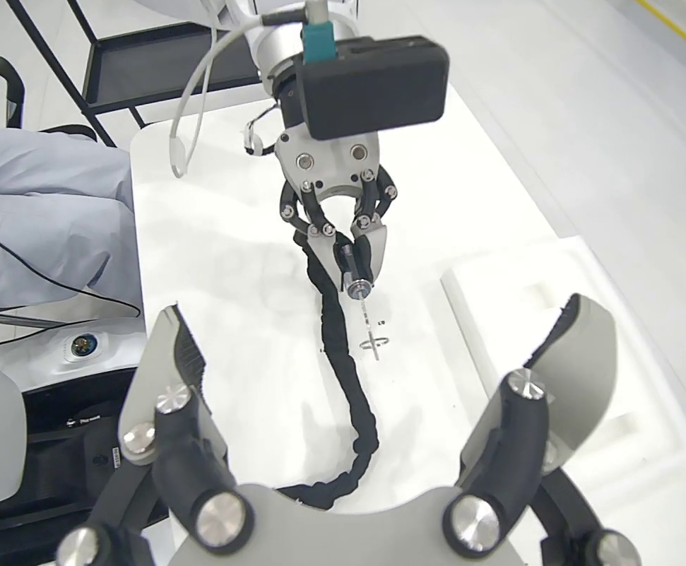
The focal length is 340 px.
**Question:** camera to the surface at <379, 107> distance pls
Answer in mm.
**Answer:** In camera coordinates, the surface at <379, 107> has a depth of 157 mm.

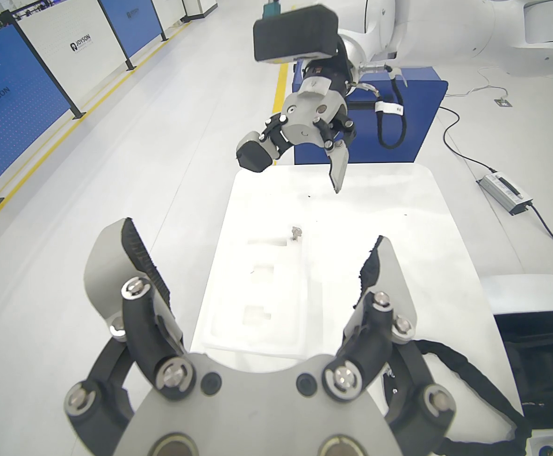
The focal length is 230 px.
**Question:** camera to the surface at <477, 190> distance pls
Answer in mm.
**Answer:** In camera coordinates, the surface at <477, 190> has a depth of 1394 mm.

